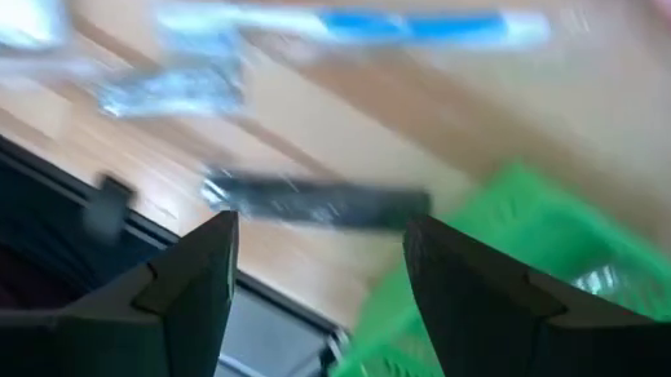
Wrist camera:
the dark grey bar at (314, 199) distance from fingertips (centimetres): 13
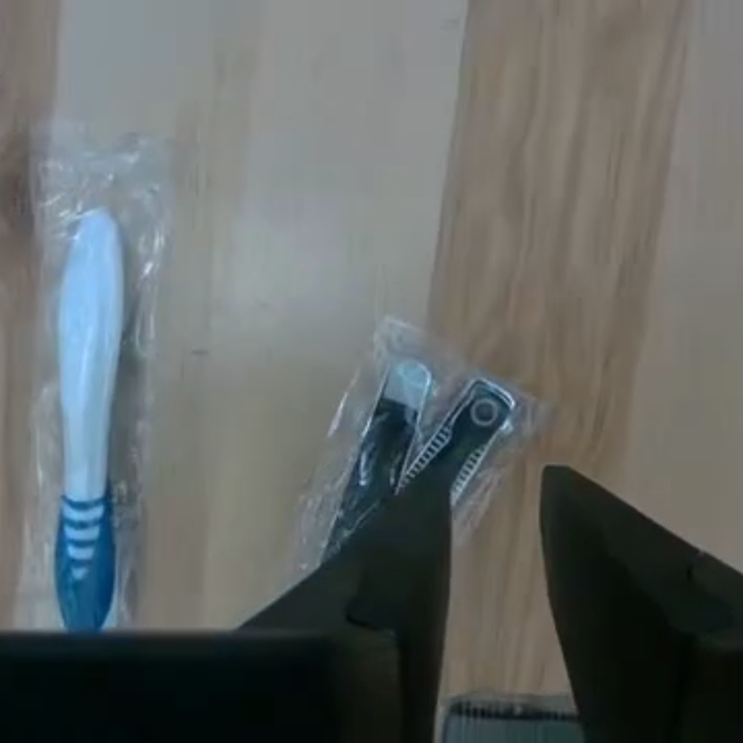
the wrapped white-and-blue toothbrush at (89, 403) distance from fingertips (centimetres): 9
